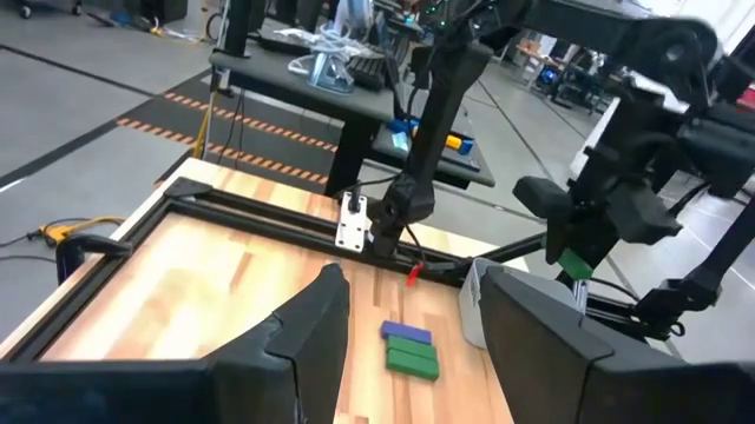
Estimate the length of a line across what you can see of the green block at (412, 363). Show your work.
Physical span ≈ 7.7 cm
Endpoints: (387, 357), (439, 371)
Span in pixels = √((439 - 387)² + (371 - 357)²) = 54 px
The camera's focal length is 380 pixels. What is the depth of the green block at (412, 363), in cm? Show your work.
Distance from the camera = focal length · physical span / span in pixels = 380 · 7.7 / 54 = 54.2 cm
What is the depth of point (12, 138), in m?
1.914
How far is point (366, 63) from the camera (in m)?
1.134
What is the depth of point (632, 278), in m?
2.591
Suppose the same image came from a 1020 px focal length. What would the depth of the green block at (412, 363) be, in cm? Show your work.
Distance from the camera = focal length · physical span / span in pixels = 1020 · 7.7 / 54 = 145.4 cm
